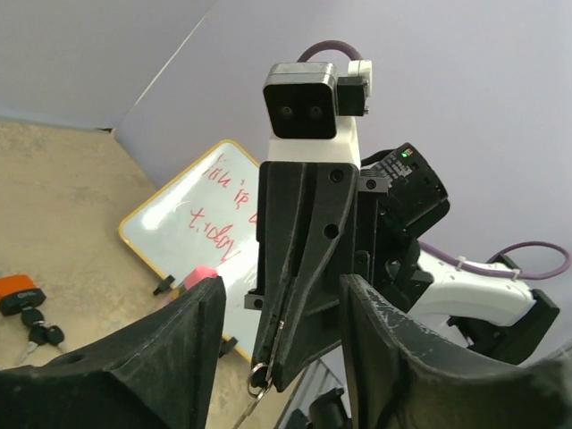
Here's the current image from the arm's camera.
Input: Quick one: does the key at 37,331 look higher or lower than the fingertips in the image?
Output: lower
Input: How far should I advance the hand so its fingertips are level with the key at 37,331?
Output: about 121 millimeters
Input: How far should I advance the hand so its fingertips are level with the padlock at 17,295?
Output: about 150 millimeters
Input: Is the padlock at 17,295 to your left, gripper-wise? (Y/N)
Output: Y
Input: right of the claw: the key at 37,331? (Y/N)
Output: N
